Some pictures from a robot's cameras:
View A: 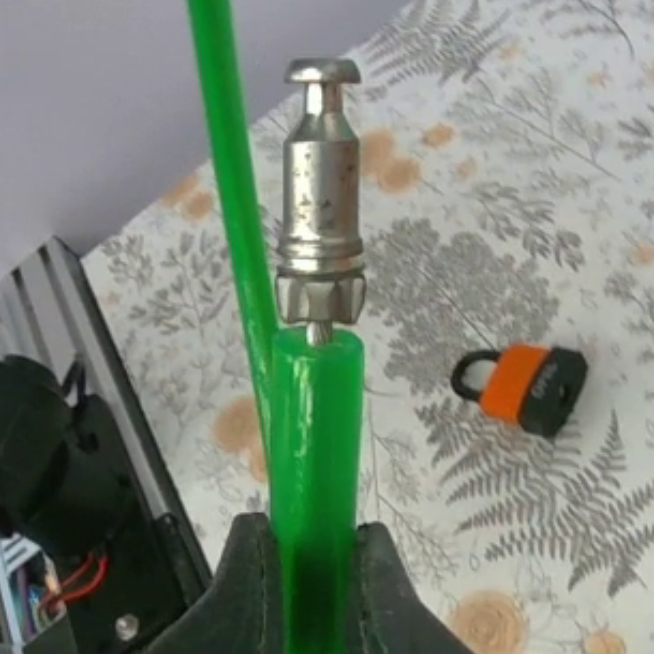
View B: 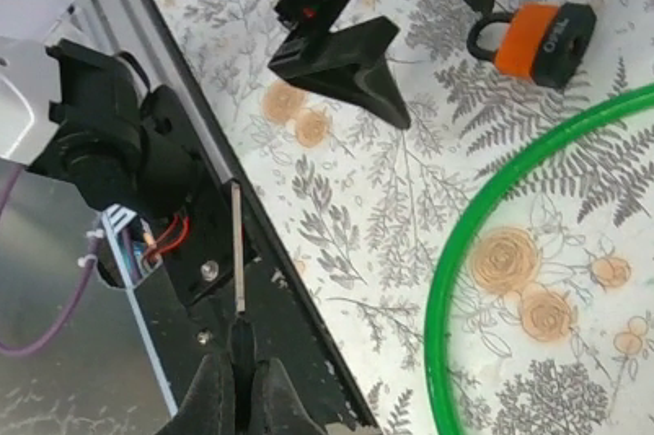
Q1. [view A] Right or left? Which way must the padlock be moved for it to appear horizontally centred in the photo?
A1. Left

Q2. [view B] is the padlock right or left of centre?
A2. Right

